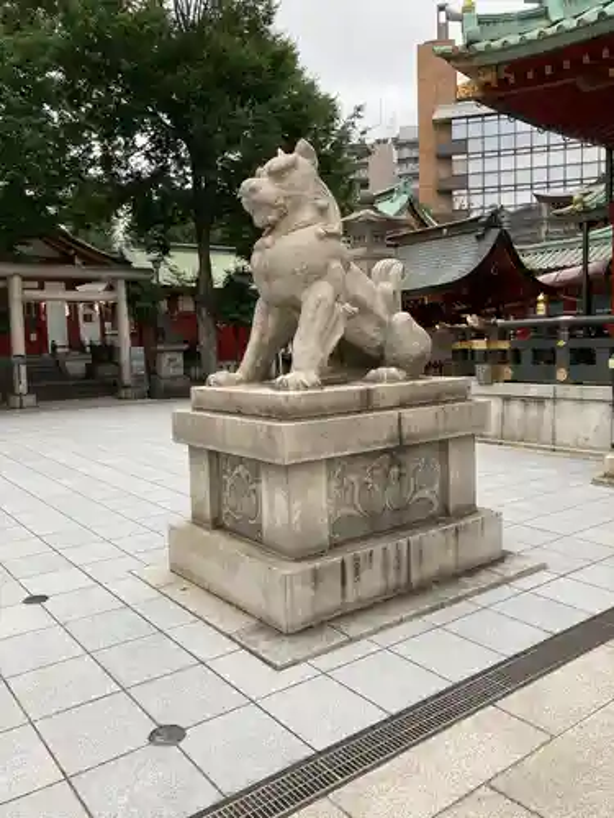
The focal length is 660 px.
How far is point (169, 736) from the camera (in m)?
2.576
